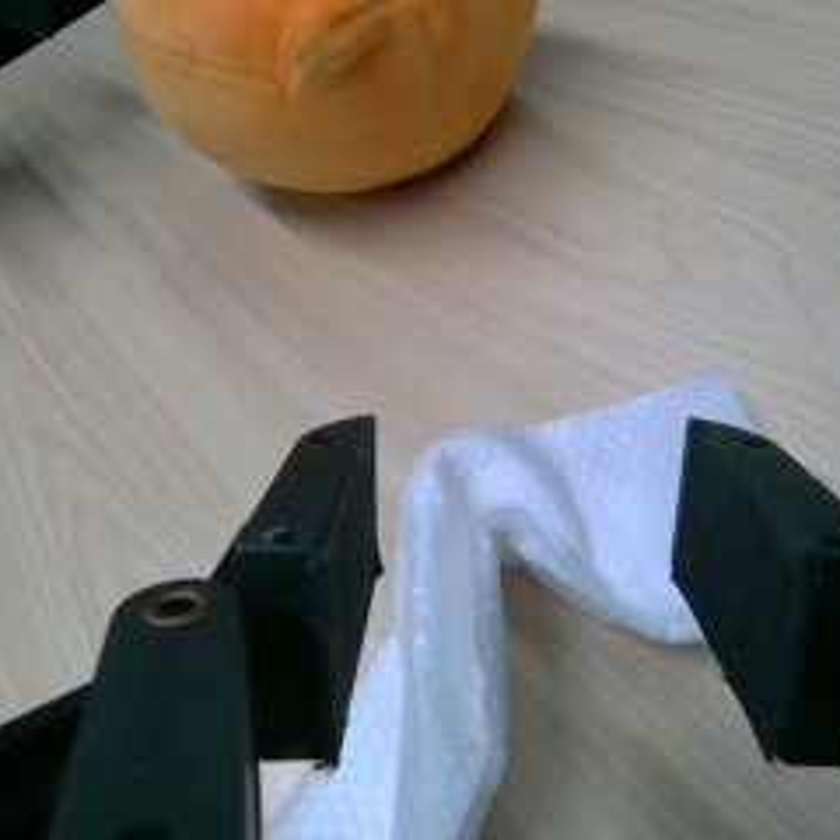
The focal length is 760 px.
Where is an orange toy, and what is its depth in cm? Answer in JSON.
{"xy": [327, 96], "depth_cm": 21.4}
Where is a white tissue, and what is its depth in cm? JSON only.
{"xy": [544, 498], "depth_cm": 16.6}
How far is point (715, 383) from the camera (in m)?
0.175
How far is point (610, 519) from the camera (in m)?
0.164
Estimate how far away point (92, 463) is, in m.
0.235
